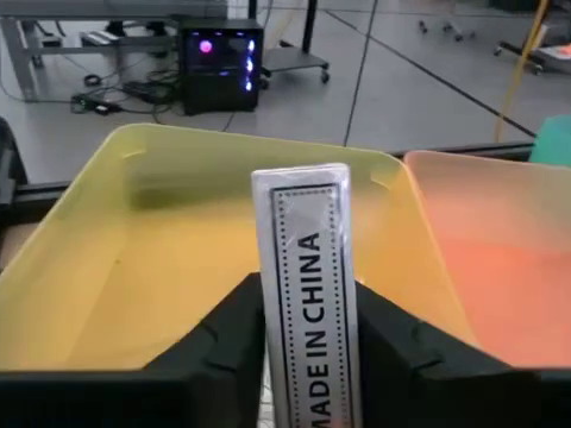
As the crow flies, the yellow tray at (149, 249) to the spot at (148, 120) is 208 centimetres.
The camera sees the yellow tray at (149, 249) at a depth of 25 centimetres.
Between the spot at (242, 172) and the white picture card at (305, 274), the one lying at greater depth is the spot at (242, 172).
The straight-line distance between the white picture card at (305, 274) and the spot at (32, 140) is 218 centimetres.
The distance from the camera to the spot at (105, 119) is 207 centimetres.
